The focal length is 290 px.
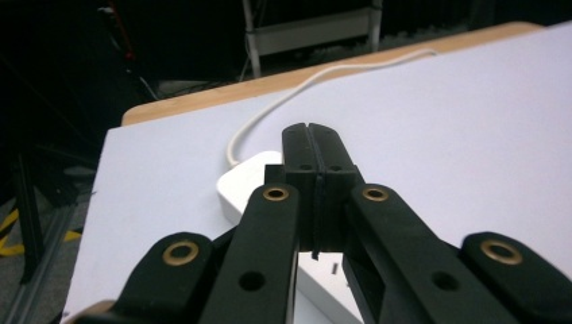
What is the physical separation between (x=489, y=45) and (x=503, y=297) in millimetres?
613

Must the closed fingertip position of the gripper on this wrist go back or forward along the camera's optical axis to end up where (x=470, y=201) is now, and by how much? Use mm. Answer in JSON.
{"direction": "forward", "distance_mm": 137}

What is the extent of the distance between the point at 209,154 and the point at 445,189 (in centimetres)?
24.4

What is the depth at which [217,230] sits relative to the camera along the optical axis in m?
0.248

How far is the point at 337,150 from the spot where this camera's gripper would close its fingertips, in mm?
19

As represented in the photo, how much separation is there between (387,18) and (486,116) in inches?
92.64

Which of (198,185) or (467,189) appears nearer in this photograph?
(467,189)

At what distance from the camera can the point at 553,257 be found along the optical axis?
0.203 metres

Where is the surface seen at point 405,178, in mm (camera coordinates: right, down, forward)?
(113, 16, 276)

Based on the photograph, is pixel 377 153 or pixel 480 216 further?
pixel 377 153

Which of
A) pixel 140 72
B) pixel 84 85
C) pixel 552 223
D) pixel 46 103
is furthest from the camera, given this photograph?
pixel 140 72

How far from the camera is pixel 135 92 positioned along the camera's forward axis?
4.700 feet

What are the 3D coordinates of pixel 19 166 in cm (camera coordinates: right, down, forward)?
(-100.6, 1.7, 109.7)

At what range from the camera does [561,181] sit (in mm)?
257

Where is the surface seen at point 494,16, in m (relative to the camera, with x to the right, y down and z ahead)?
(0.905, -0.632, 1.262)

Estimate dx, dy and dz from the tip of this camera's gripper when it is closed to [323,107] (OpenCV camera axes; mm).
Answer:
(40, -76, 285)

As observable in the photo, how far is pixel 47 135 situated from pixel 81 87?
0.238m

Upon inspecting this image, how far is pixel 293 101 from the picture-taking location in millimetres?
415

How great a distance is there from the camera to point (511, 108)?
0.353 metres

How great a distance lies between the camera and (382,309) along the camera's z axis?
62mm

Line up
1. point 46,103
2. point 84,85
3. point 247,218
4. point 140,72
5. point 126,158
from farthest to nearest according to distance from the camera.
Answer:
1. point 140,72
2. point 84,85
3. point 46,103
4. point 126,158
5. point 247,218

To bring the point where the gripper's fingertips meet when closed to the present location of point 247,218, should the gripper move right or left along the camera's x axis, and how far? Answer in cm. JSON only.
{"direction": "left", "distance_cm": 1.9}

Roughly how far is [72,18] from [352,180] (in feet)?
4.808

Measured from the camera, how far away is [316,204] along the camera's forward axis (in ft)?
0.279

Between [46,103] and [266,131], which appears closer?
[266,131]

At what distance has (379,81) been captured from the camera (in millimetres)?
441

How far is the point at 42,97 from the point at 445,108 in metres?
1.376
